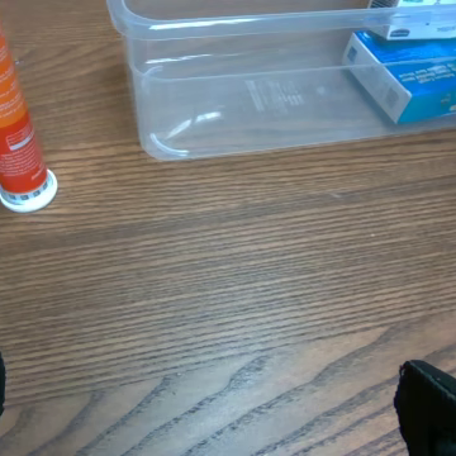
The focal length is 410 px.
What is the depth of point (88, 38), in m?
0.349
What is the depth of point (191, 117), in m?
0.241
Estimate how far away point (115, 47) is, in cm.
34.4
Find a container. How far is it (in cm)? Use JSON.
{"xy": [246, 84], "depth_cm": 22.8}
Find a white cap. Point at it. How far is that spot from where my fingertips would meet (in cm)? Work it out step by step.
Where the fingertips would meet: at (194, 375), depth ≈ 9.5 cm
White cap: at (29, 202), depth ≈ 23.8 cm
Ahead = object depth - fingertip depth = 23.8 - 9.5 = 14.3 cm
Right of the fingertips ≈ -9.7 cm
Down from the fingertips ≈ -5.0 cm
Distance = √(ahead² + right² + down²) = √(14.3² + (-9.7)² + (-5.0)²) = 18.0 cm
